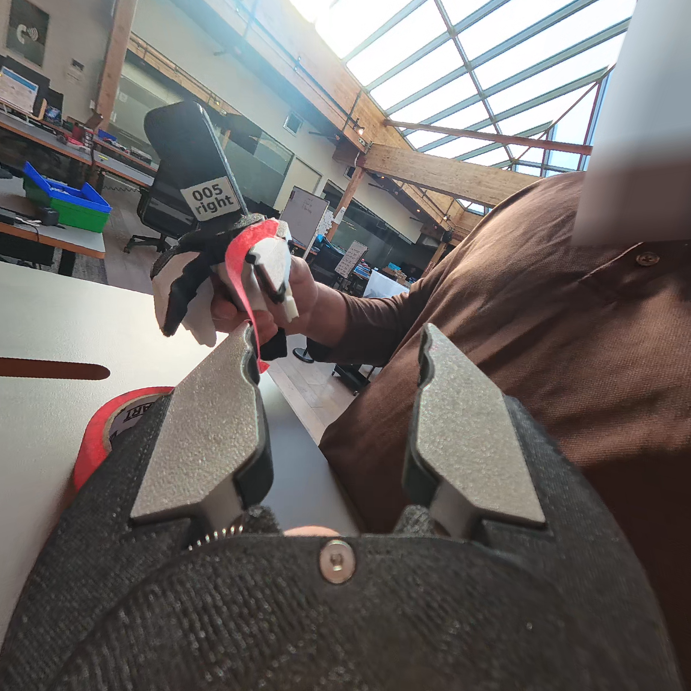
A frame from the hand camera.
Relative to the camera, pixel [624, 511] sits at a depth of 6.1 inches.
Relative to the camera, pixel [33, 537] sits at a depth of 5.0 inches.
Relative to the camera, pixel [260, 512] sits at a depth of 2.3 inches.
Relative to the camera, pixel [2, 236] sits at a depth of 41.7 inches.
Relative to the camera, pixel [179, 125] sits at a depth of 8.4 inches.
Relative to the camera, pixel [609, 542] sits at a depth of 2.2 inches.
